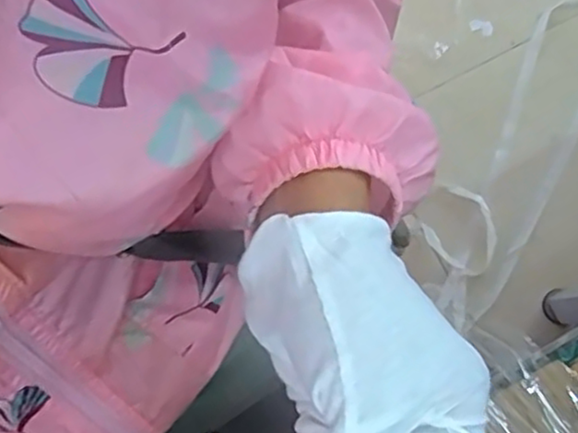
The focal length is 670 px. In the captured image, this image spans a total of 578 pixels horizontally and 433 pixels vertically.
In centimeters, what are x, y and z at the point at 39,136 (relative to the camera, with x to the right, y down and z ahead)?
(-7.3, -2.5, 20.9)

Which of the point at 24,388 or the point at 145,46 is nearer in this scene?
the point at 145,46

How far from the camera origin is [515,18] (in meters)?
1.095

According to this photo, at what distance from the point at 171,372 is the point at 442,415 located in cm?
24.0

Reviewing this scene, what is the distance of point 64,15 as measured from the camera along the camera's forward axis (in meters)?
0.195

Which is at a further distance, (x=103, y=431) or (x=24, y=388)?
(x=103, y=431)

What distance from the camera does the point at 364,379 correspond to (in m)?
0.201

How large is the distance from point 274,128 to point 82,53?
7.4 centimetres

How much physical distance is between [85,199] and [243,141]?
6.4cm

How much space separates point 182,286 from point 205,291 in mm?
19

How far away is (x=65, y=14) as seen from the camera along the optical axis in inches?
7.66

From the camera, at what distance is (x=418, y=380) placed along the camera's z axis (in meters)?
0.205

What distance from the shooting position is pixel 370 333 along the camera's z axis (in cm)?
20.8

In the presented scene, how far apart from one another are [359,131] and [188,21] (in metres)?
0.077

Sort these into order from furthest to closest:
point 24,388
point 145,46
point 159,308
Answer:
1. point 159,308
2. point 24,388
3. point 145,46

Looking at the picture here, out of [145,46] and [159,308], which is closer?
[145,46]

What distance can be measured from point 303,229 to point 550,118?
0.976 meters

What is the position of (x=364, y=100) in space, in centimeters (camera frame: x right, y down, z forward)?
(2.9, -4.4, 24.5)

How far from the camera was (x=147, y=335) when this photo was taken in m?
0.400

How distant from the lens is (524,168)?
1093 millimetres

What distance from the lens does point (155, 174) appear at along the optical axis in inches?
9.13

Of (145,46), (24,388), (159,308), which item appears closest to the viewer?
(145,46)

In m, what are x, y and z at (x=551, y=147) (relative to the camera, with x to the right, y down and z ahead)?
(0.447, -0.116, 1.076)
